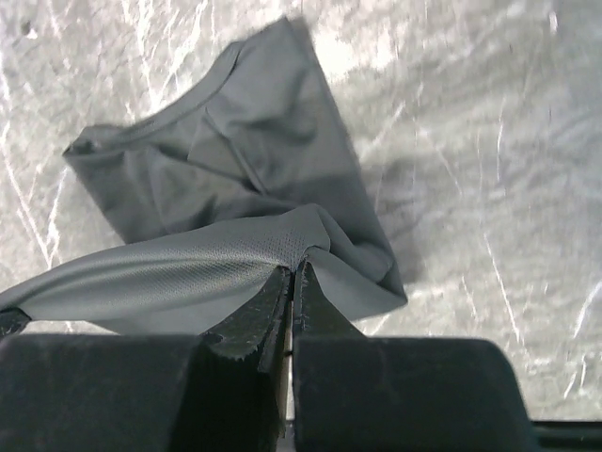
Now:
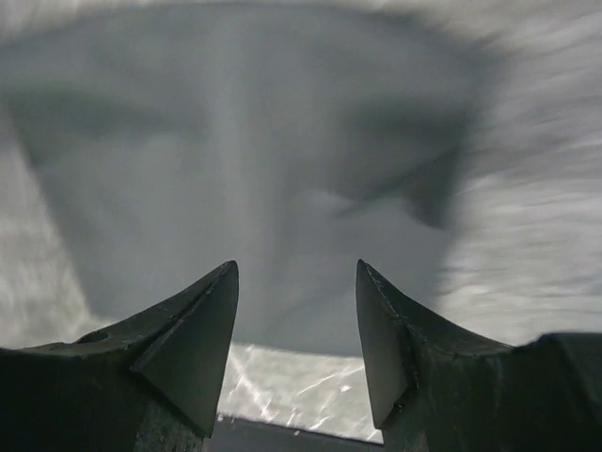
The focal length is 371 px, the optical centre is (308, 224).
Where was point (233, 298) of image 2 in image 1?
on the gripper
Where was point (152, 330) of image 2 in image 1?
on the gripper
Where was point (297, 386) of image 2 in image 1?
hidden
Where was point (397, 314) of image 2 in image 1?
on the gripper
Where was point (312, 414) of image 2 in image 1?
hidden
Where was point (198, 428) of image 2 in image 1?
on the gripper
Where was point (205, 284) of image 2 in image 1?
on the gripper
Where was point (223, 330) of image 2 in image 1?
on the gripper
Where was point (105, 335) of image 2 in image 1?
on the gripper
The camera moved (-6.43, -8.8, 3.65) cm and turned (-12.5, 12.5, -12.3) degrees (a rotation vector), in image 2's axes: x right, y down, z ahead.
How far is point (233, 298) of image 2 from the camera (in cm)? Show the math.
Same point in image 1: it moves with the camera, so can't triangulate
Estimated depth: about 13.8 cm
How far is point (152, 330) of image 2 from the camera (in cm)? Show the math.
Same point in image 1: it moves with the camera, so can't triangulate
Estimated depth: about 7.9 cm
